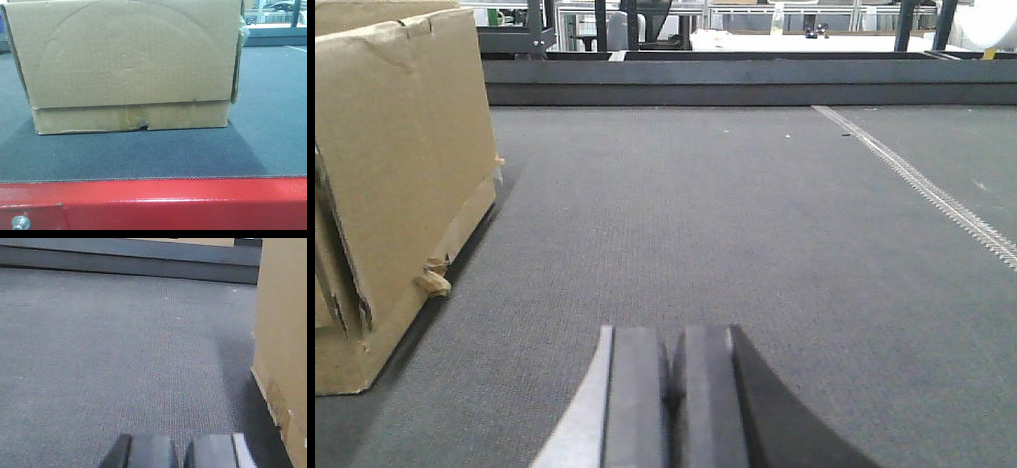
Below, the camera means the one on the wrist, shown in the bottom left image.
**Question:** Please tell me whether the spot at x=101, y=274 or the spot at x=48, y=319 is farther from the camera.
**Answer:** The spot at x=101, y=274.

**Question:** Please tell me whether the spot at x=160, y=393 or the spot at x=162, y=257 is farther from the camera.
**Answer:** The spot at x=162, y=257.

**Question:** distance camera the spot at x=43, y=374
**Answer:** Roughly 53.5 cm.

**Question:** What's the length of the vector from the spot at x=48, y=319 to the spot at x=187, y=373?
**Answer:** Roughly 25.9 cm.

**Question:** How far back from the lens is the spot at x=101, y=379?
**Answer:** Roughly 53.1 cm.

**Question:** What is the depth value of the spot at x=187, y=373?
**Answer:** Roughly 56.2 cm.

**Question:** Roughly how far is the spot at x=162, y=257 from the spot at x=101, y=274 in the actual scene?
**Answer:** Roughly 13.2 cm.

